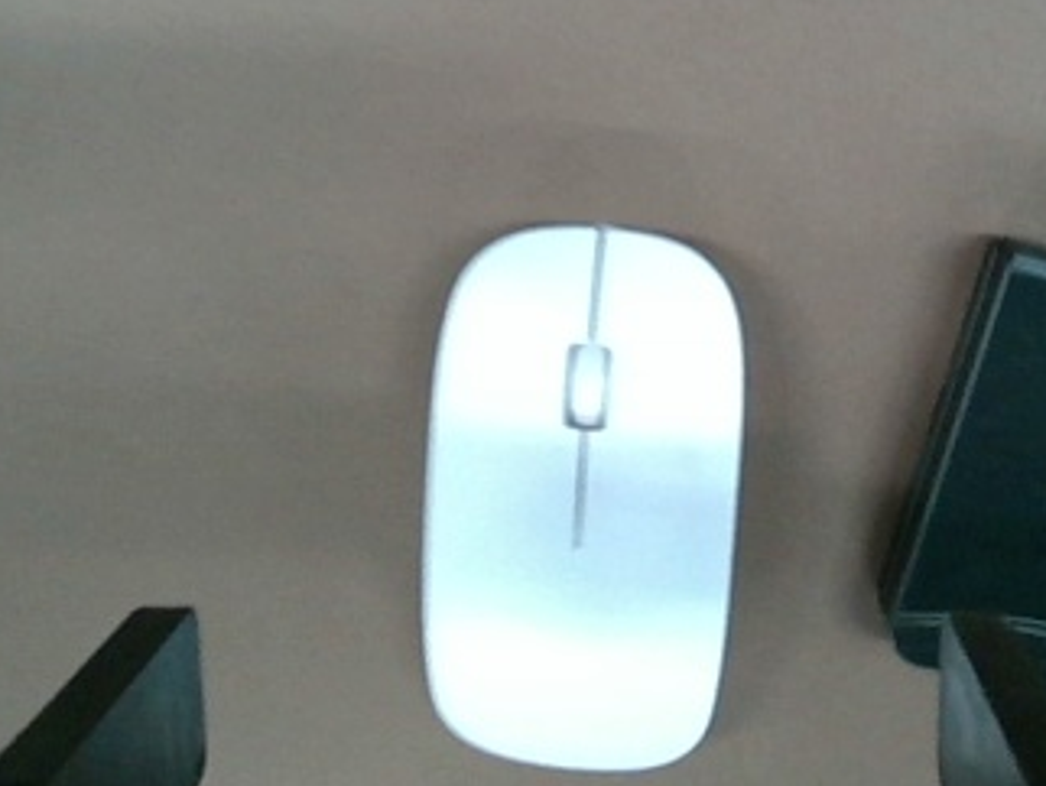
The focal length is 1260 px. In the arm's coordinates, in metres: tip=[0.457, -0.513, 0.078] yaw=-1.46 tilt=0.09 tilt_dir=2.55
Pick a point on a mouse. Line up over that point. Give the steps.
Mouse: at (586, 381)
Going straight down, the gripper lands at: (612, 500)
Gap right in the image: about -0.004 m
Gap up in the image: about 0.023 m
Image right, in the arm's axes = (cos(yaw), sin(yaw)) = (cos(-1.46), sin(-1.46)) = (0.111, -0.994)
Image up, in the arm's axes = (-sin(yaw), cos(yaw)) = (0.994, 0.111)
Move = gap right * image right + gap up * image up = -0.004 * (0.111, -0.994) + 0.023 * (0.994, 0.111) = (0.022, 0.007) m
New position = tip + move = (0.457, -0.513) + (0.022, 0.007) = (0.479, -0.506) m
Distance to move = sqrt(0.022^2 + 0.007^2) = 0.023 m
Lined up before the move (within 0.02 m)? 0.023 >= 0.02, so no
